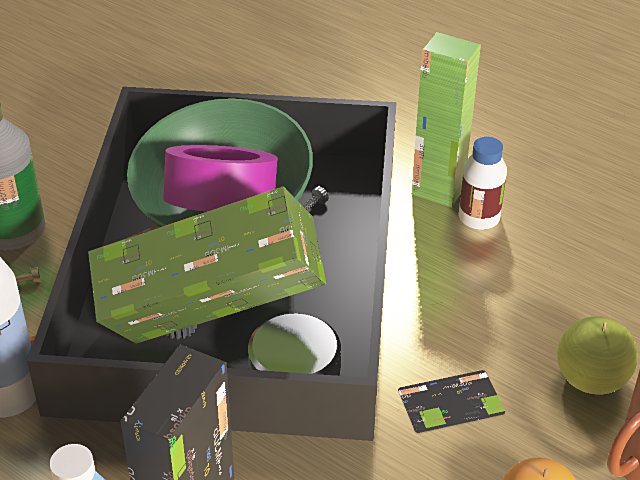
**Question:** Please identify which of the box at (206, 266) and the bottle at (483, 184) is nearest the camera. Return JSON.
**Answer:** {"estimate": "box"}

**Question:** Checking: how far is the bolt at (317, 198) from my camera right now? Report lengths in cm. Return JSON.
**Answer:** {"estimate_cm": 129.5}

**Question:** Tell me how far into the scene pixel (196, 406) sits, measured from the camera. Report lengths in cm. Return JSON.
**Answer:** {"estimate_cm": 90.5}

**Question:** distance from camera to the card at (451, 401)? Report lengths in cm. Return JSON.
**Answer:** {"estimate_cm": 111.2}

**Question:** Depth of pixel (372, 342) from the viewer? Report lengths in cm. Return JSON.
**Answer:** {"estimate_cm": 106.5}

